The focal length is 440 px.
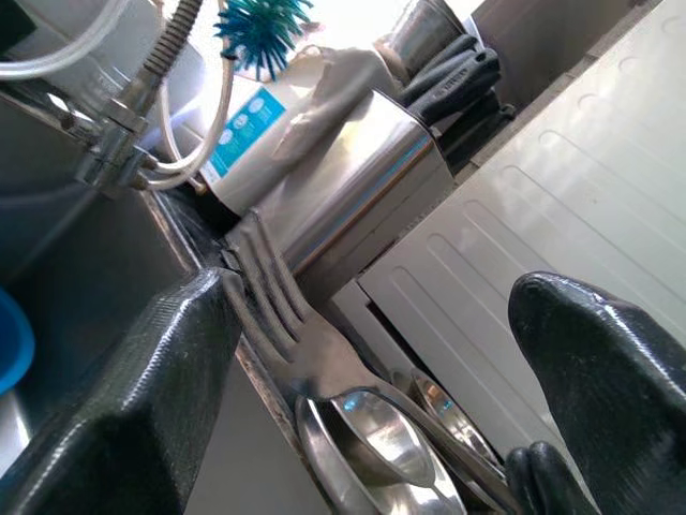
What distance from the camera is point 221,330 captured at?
8.9cm

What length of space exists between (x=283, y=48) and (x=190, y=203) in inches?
9.05

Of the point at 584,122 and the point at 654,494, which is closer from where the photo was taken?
the point at 654,494

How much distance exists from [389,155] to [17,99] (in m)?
0.321

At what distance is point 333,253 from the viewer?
44.2 cm

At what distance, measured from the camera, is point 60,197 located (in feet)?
1.398

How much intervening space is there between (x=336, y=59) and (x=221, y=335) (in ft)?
1.374

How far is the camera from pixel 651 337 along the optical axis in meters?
0.065

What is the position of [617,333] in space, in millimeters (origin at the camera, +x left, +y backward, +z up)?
(-43, -67, -12)

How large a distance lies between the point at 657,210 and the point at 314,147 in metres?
0.530

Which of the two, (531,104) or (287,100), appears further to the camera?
(531,104)

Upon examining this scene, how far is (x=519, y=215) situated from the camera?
695 mm

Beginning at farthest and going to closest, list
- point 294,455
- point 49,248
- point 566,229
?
point 566,229 > point 49,248 > point 294,455

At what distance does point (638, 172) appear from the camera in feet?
2.141

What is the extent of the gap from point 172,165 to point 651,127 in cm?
71.0

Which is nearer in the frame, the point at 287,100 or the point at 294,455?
the point at 294,455

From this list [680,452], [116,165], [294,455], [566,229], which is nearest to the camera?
[680,452]

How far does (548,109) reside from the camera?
71.5cm

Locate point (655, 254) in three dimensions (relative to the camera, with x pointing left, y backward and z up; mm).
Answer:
(-452, -620, -1)

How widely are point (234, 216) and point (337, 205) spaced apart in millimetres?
138

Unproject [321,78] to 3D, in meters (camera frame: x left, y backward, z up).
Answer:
(0.028, -0.448, 0.185)

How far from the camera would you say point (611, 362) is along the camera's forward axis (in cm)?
6.7

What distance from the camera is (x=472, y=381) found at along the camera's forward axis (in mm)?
654
